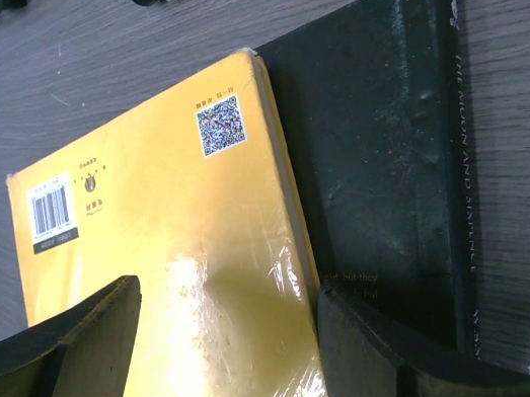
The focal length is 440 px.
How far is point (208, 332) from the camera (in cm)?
16.2
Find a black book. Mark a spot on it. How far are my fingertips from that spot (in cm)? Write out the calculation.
Where the fingertips would meet: pixel (225, 288), depth ≈ 14.9 cm
Black book: pixel (366, 68), depth ≈ 14.0 cm
Forward = object depth - fingertip depth = 14.0 - 14.9 = -0.9 cm
Right of the fingertips ≈ 4.6 cm
Down from the fingertips ≈ -7.2 cm
Distance = sqrt(forward^2 + right^2 + down^2) = sqrt((-0.9)^2 + 4.6^2 + (-7.2)^2) = 8.6 cm
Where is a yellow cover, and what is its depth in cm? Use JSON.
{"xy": [159, 204], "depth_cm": 17.6}
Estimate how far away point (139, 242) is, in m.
0.182
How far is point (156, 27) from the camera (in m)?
0.253
